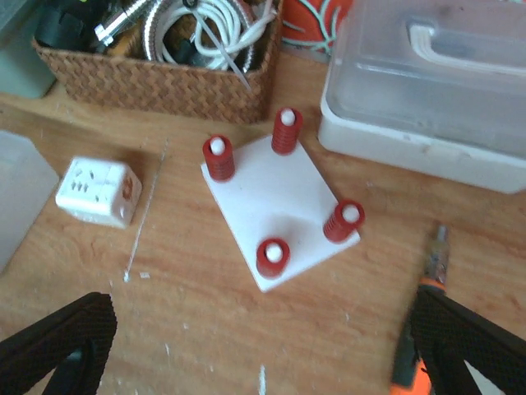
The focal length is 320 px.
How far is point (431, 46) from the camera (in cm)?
28.8
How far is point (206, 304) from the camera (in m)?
0.325
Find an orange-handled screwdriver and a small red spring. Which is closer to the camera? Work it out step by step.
Orange-handled screwdriver: at (409, 378), depth ≈ 27.4 cm
Small red spring: at (288, 123), depth ≈ 33.2 cm
Depths: 27.4 < 33.2
Closer: orange-handled screwdriver
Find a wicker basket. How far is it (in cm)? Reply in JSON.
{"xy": [128, 82], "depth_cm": 36.1}
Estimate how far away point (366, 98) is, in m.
0.306
